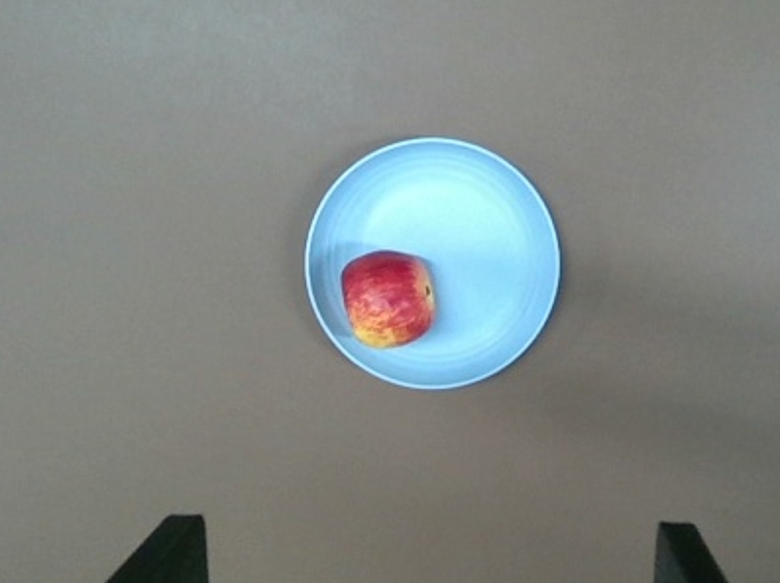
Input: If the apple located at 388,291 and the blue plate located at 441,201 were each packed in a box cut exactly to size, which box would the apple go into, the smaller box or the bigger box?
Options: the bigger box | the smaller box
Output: the smaller box
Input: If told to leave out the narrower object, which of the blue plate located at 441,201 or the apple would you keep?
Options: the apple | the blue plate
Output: the blue plate
